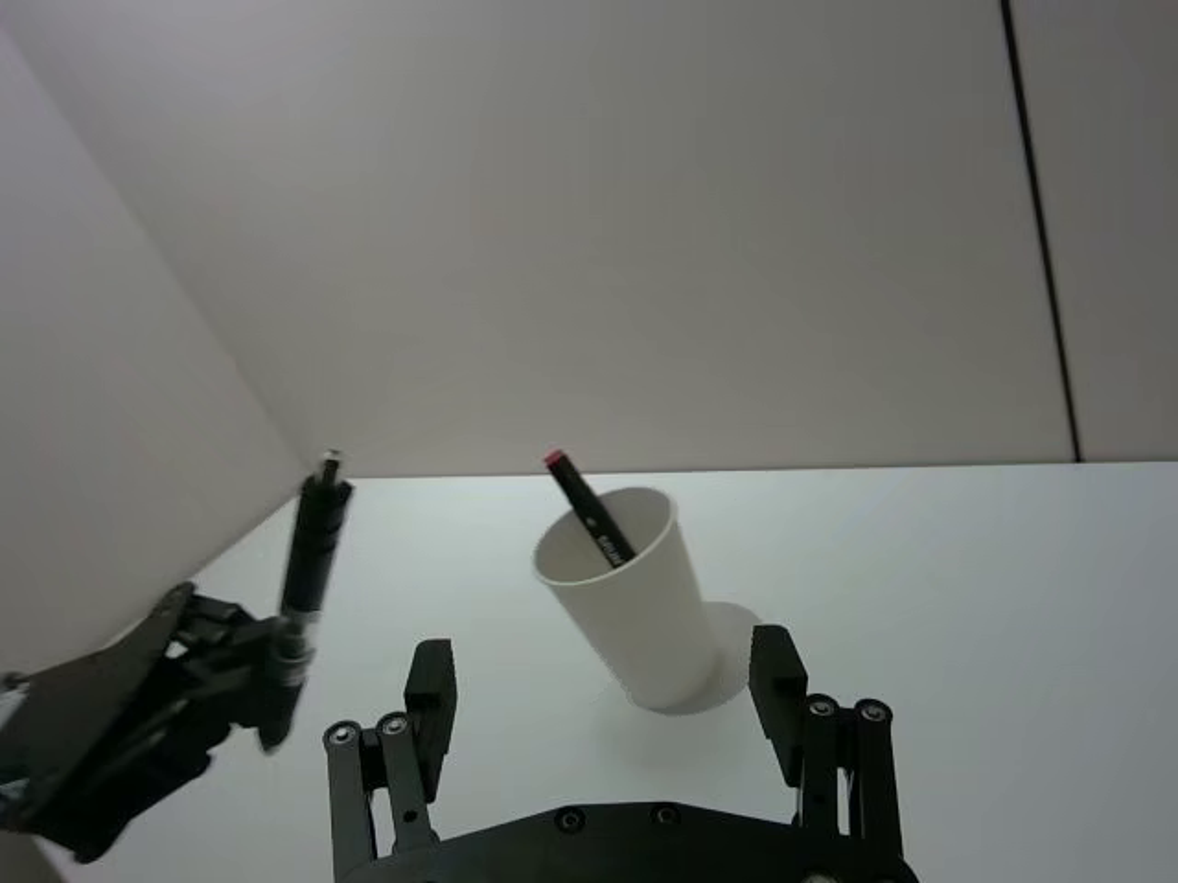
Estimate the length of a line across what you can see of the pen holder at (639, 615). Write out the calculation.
True span ≈ 7.2 cm
Edge pixels: (575, 619), (696, 582)
Span in pixels = √((696 − 575)² + (619 − 582)²) = 127 px
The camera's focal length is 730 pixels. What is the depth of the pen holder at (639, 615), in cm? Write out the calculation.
Depth = focal length × true span / span in pixels = 730 × 7.2 / 127 = 41.4 cm
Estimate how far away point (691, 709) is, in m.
0.432
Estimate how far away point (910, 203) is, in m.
0.426
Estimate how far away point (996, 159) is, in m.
0.388
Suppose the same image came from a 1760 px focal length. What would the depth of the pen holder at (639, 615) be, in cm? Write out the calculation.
Depth = focal length × true span / span in pixels = 1760 × 7.2 / 127 = 99.8 cm
